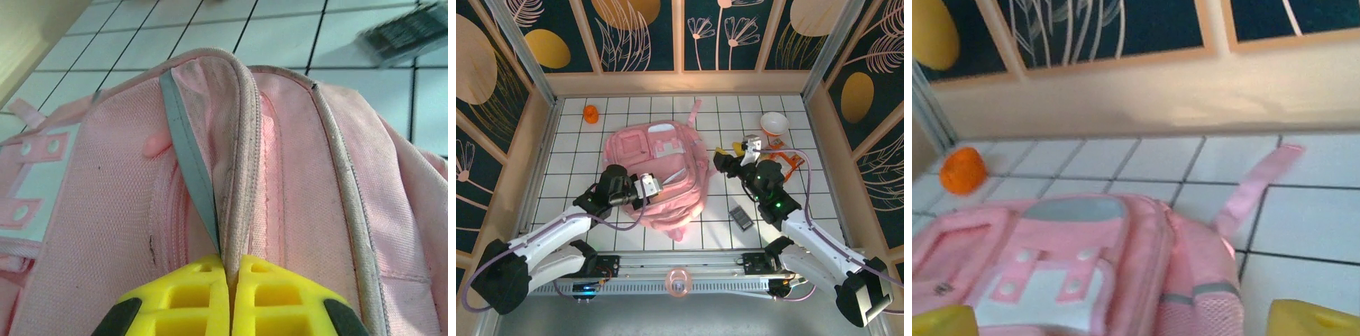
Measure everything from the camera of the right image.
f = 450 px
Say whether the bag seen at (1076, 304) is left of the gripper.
yes
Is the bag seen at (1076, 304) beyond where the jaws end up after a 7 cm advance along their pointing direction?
yes
